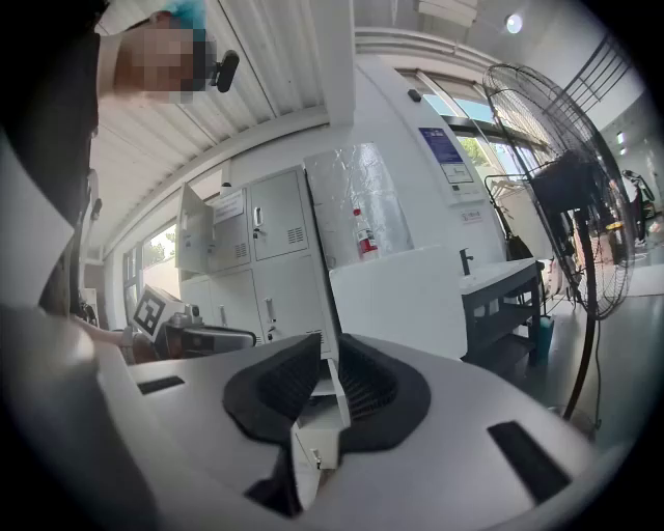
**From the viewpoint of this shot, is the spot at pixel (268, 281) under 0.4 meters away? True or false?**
False

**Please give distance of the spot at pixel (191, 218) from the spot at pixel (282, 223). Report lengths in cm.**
47.4 centimeters

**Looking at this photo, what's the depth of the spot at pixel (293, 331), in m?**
0.634 meters

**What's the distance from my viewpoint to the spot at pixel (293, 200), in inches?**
27.9 inches

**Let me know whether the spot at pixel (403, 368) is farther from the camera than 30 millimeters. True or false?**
True

